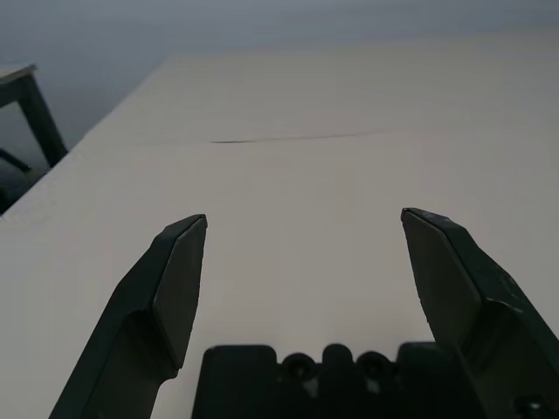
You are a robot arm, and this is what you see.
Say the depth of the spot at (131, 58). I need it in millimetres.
941 mm
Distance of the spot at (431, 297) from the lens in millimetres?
104 mm
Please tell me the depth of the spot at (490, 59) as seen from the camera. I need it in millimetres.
675 mm
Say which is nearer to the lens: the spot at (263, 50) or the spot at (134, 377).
the spot at (134, 377)
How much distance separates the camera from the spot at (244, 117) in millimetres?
500 mm
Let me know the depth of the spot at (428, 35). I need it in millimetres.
822 mm
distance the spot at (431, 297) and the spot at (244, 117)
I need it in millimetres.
439 mm
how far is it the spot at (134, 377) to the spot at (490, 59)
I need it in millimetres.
820 mm
